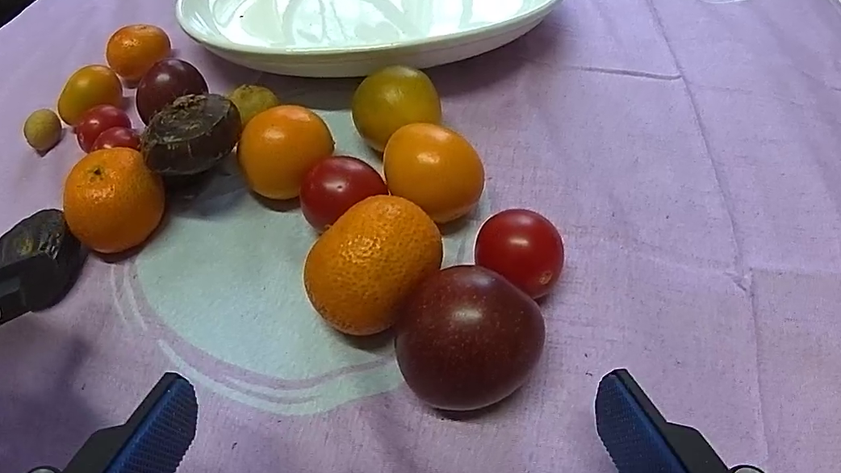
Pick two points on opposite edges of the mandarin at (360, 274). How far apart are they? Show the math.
Physical size ~ 4.3 cm
Edge pixels: (324, 320), (417, 205)
Size in the image = sqrt((417 - 324)**2 + (320 - 205)**2) = 148 px
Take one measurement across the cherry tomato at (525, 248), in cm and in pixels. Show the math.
Physical size ~ 2.9 cm
Edge pixels: (482, 223), (561, 270)
Size in the image = sqrt((561 - 482)**2 + (270 - 223)**2) = 92 px
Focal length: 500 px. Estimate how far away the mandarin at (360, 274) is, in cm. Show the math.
Distance from the camera = focal length * physical size / size in the image = 500 * 4.3 / 148 = 14.5 cm
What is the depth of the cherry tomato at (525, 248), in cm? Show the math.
Distance from the camera = focal length * physical size / size in the image = 500 * 2.9 / 92 = 15.8 cm
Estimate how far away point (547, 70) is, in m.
0.250
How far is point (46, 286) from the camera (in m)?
0.142
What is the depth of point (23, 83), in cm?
30.6
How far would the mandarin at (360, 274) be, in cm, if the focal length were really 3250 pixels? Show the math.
Distance from the camera = focal length * physical size / size in the image = 3250 * 4.3 / 148 = 94.4 cm
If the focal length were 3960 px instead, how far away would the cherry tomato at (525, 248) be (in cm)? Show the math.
Distance from the camera = focal length * physical size / size in the image = 3960 * 2.9 / 92 = 124.8 cm
